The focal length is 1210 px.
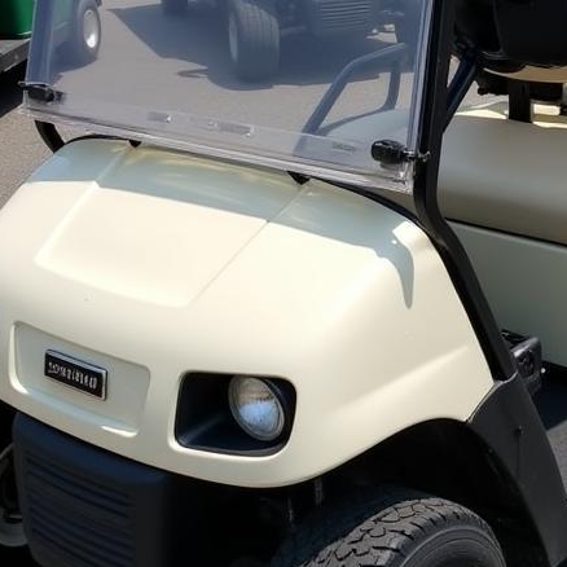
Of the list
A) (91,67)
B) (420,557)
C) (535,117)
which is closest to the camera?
(420,557)

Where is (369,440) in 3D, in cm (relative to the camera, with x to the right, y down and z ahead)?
(13, 24, 188)

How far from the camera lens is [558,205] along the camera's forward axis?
2540 mm

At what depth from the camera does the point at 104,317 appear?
78.5 inches

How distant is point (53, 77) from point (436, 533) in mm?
1184

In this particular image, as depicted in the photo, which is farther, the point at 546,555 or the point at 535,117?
the point at 535,117

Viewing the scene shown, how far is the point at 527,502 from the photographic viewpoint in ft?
6.87

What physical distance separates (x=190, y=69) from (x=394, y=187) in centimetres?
52

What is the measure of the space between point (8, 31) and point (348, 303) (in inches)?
222

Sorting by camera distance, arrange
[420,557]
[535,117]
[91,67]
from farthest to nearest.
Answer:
[535,117] → [91,67] → [420,557]

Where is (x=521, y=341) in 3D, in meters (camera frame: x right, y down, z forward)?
(0.50, 0.12, 2.52)

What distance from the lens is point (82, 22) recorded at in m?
2.41

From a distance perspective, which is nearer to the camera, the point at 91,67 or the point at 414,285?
the point at 414,285

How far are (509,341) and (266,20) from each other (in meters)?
0.93

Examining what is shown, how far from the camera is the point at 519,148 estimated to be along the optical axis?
112 inches

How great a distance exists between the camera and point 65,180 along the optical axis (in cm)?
232

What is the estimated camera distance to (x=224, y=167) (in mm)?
2182

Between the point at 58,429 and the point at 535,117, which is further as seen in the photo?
the point at 535,117

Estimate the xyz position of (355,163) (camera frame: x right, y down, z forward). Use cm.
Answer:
(12, -19, 196)

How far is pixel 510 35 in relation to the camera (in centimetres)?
182

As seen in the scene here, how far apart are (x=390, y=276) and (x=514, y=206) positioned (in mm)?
819

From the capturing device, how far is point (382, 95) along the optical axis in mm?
1947

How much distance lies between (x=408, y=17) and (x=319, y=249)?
0.40 meters
